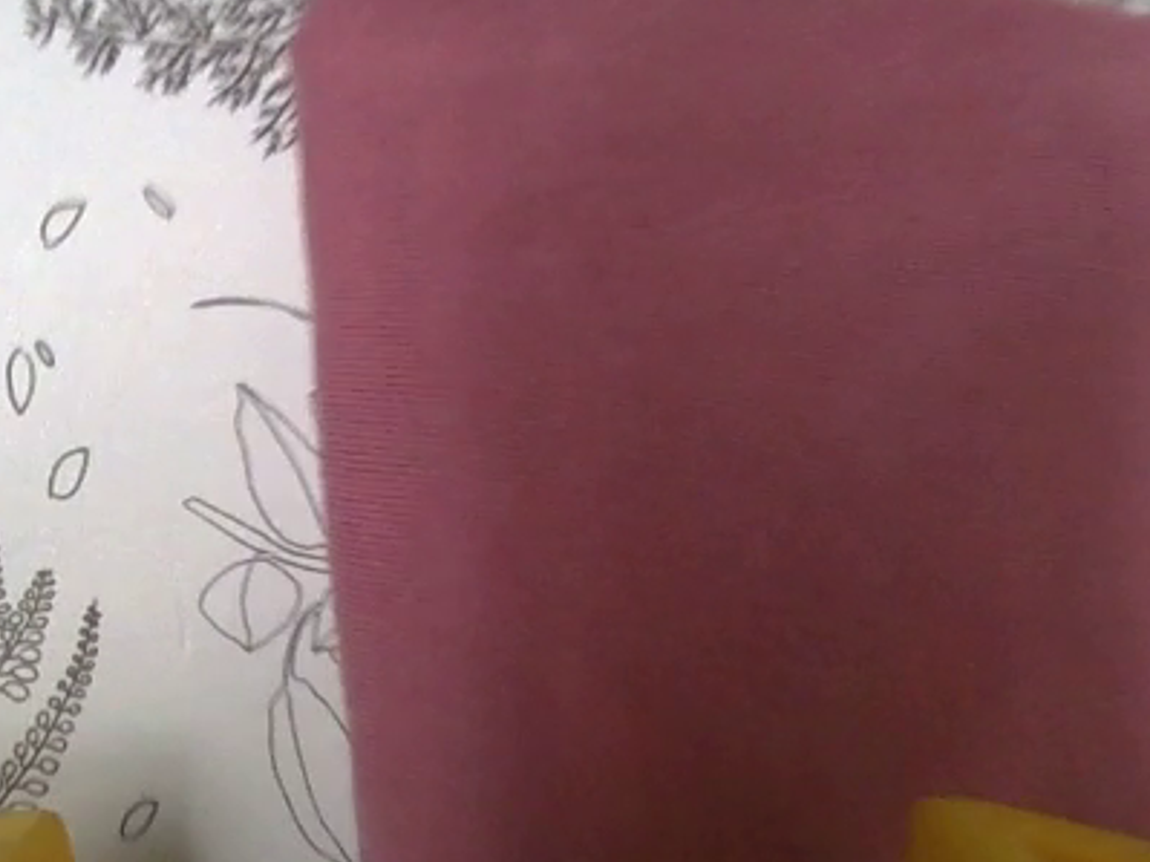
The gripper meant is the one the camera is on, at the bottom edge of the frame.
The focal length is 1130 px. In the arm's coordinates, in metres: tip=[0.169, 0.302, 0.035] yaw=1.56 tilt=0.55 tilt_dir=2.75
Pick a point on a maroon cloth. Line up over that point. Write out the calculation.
Maroon cloth: at (854, 367)
Where the gripper would land: (444, 803)
Error right in the image ~ 0.047 m
Error up in the image ~ 0.045 m
Image right, in the arm's axes = (cos(yaw), sin(yaw)) = (cos(1.56), sin(1.56)) = (0.011, 1.000)
Image up, in the arm's axes = (-sin(yaw), cos(yaw)) = (-1.000, 0.011)
Move = error right * image right + error up * image up = 0.047 * (0.011, 1.000) + 0.045 * (-1.000, 0.011) = (-0.044, 0.047) m
Target = tip + move = (0.169, 0.302) + (-0.044, 0.047) = (0.125, 0.349) m
Distance to move = sqrt((-0.044)**2 + 0.047**2) = 0.064 m
Lined up before the move (within 0.02 m)? 0.064 >= 0.02, so no
